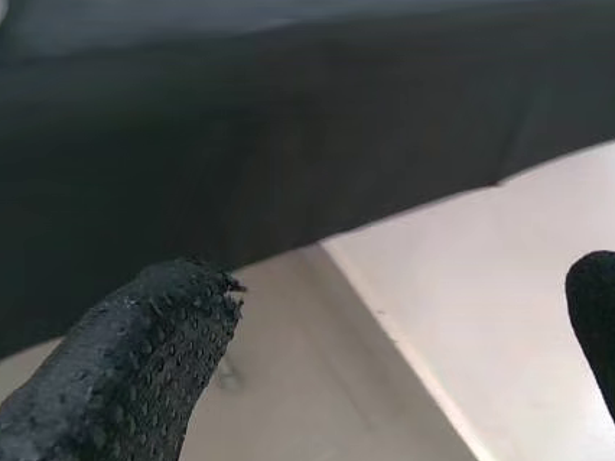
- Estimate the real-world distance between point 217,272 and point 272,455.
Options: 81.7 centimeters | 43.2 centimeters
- 81.7 centimeters
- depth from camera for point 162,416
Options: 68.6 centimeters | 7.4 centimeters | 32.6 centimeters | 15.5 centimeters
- 7.4 centimeters
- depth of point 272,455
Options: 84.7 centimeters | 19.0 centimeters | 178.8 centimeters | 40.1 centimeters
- 84.7 centimeters
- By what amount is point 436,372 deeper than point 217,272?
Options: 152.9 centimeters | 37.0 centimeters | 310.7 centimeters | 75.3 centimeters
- 75.3 centimeters
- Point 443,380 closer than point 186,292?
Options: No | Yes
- No
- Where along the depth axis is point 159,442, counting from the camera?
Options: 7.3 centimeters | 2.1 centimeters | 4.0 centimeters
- 7.3 centimeters
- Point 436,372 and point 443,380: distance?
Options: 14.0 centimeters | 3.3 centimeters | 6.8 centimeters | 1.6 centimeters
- 1.6 centimeters
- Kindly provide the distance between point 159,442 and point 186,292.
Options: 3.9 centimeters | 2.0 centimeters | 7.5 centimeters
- 2.0 centimeters
